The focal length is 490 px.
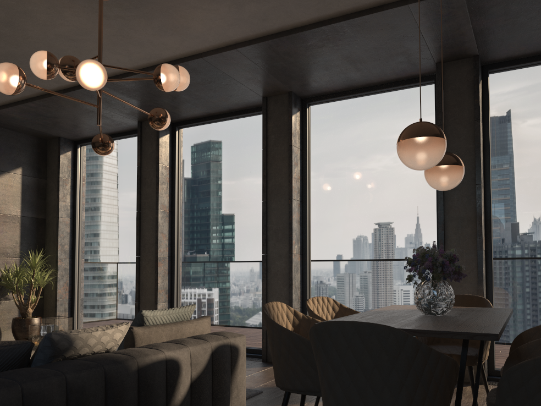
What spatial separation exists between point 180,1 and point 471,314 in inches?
120

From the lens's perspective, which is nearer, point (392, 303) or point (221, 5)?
point (221, 5)

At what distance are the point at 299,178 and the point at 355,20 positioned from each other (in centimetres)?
196

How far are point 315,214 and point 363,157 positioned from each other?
0.83 m

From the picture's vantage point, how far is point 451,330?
195cm

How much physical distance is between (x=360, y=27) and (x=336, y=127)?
152 cm

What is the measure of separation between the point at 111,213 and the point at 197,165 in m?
1.63

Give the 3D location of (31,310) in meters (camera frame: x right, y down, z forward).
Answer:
(-3.27, 1.46, 6.54)

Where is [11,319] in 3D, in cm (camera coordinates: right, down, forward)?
(-364, 163, 669)

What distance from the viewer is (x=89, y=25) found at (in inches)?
165

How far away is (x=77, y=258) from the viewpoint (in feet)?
24.0

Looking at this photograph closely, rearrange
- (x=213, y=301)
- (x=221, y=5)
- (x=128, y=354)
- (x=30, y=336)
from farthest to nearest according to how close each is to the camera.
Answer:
1. (x=213, y=301)
2. (x=30, y=336)
3. (x=221, y=5)
4. (x=128, y=354)

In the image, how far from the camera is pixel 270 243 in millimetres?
5453

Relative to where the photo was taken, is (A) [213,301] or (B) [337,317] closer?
(B) [337,317]

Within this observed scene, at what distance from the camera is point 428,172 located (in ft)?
9.93

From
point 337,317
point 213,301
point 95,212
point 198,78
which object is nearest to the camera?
point 337,317

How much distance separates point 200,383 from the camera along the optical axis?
2752mm

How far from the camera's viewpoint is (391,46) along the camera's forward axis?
14.7ft

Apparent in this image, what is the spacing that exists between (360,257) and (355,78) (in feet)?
6.13

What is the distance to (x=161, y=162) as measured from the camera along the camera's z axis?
6.40m

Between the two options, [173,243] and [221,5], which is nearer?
[221,5]

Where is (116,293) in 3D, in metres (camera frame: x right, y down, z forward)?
(-2.20, 1.29, 6.85)

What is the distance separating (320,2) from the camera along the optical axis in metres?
3.86
